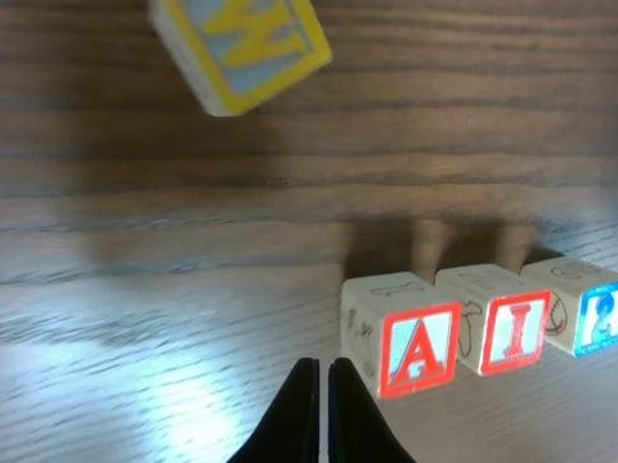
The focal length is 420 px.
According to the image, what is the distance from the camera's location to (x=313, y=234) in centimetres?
14.2

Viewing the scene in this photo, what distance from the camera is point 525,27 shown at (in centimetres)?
15.2

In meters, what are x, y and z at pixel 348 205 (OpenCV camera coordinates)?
(0.014, -0.009, 0.144)

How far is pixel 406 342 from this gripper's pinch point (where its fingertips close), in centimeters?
4.4

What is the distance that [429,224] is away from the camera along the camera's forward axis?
6.22 inches

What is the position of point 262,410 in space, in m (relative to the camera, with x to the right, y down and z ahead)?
(-0.017, 0.066, 0.153)

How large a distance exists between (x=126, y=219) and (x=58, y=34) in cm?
4.9

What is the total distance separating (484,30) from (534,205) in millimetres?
75

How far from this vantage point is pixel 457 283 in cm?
15.3

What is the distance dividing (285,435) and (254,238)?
0.265ft

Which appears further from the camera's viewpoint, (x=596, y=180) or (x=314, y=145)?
(x=596, y=180)

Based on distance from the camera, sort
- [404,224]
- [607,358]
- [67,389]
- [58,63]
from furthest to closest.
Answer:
1. [607,358]
2. [404,224]
3. [67,389]
4. [58,63]

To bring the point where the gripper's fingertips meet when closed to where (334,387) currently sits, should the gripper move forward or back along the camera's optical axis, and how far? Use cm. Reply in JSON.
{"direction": "back", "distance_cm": 1.8}

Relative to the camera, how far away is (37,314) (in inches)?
4.68

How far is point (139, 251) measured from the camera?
124mm

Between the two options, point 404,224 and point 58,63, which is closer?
point 58,63

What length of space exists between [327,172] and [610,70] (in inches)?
5.34

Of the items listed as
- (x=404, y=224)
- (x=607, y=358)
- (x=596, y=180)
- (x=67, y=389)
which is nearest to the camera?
(x=67, y=389)

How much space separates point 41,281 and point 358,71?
0.11 m

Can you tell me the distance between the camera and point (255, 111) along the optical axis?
0.413 ft

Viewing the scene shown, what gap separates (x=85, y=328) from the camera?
4.89 inches

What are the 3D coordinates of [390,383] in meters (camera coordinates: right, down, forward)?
(0.026, 0.048, 0.131)

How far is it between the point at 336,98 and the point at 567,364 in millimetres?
184

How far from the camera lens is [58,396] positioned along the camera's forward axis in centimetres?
12.6

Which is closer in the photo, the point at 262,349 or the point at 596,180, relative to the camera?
the point at 262,349

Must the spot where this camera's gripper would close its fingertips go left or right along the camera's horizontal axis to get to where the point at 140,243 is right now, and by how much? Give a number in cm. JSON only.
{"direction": "left", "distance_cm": 5.1}

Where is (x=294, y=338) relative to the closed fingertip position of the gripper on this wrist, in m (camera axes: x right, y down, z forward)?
(-0.007, 0.005, 0.054)
